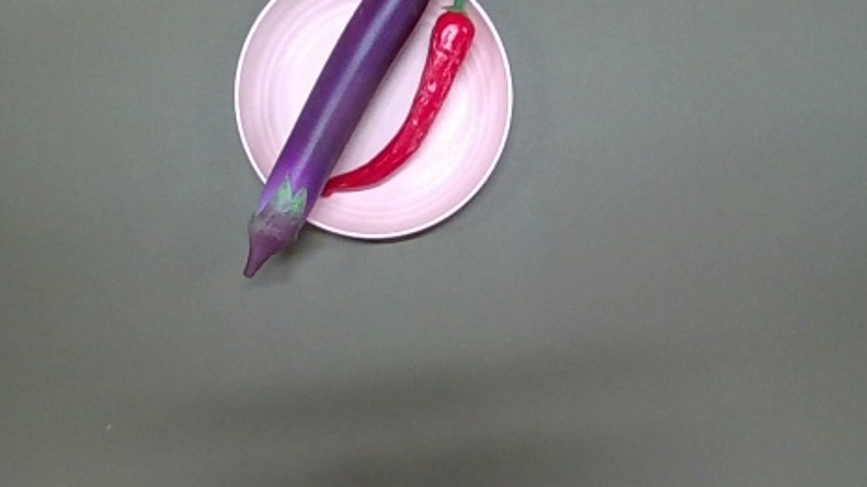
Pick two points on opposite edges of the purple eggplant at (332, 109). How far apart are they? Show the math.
Real size ≈ 3.5 cm
Opposite edges: (308, 95), (355, 122)
Size in the image = √((355 - 308)² + (122 - 95)²) = 54 px
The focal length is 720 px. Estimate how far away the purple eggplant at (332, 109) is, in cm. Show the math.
Depth = focal length · real size / size in the image = 720 · 3.5 / 54 = 46.7 cm
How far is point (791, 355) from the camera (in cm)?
55.2
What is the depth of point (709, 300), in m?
0.55
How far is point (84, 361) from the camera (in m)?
0.56
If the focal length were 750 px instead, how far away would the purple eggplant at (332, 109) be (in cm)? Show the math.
Depth = focal length · real size / size in the image = 750 · 3.5 / 54 = 48.6 cm
